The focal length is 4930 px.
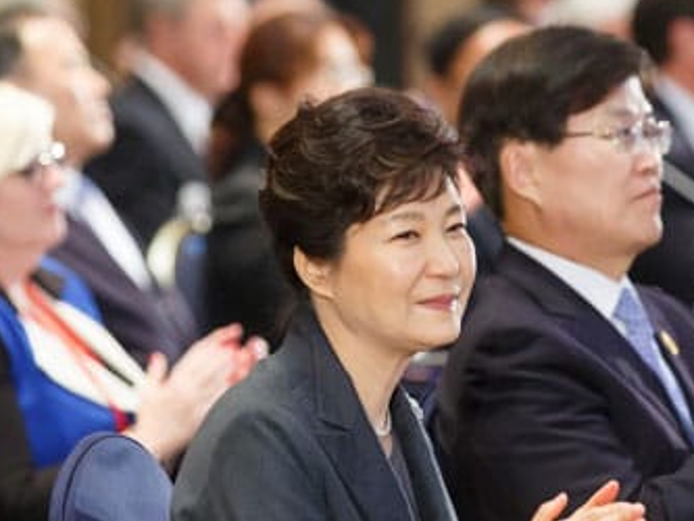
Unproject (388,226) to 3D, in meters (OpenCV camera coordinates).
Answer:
(0.05, -0.04, 5.52)

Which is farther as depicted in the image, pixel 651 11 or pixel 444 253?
pixel 651 11

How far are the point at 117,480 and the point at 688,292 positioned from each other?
5.75 meters

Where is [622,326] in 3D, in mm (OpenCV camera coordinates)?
(367, 87, 6567)

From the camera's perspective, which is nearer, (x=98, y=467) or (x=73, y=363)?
(x=98, y=467)

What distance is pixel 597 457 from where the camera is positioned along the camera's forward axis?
20.2 ft

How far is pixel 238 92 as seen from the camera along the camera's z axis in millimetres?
11669

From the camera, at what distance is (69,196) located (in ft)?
33.8

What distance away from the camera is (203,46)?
15.5 metres

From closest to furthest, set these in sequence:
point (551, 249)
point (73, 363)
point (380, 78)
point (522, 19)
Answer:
point (551, 249), point (73, 363), point (522, 19), point (380, 78)

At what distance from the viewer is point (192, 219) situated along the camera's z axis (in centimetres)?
1143

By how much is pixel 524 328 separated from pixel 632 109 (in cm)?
52

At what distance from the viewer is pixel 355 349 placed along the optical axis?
5584mm

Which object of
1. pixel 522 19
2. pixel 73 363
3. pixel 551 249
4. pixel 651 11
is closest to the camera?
pixel 551 249

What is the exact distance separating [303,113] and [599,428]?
0.84 meters

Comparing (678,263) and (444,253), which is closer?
(444,253)

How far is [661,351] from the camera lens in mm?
6693

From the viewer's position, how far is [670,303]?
22.8ft

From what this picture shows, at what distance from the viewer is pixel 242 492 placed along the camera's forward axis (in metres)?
5.27

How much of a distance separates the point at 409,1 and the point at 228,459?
13.5 m

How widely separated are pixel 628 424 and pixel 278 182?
2.93ft

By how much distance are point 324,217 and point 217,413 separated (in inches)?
10.6

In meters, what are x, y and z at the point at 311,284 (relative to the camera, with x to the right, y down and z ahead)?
(-0.04, 0.03, 5.59)
